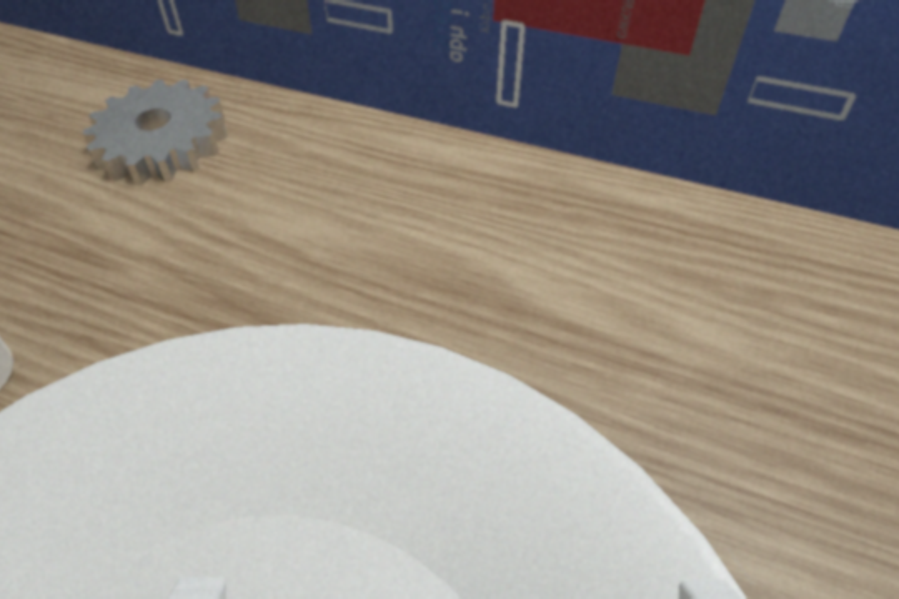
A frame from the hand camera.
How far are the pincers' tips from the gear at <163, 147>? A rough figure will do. Approximately 7 in
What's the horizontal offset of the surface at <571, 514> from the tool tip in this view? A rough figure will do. Right 1 in
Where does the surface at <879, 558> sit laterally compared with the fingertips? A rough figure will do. Right 4 in
